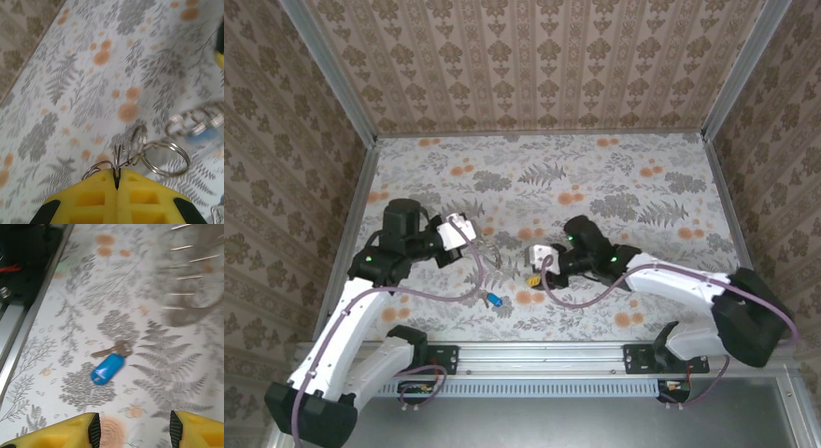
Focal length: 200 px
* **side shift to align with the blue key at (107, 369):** 0.031 m left
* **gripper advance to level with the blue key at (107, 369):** 0.134 m
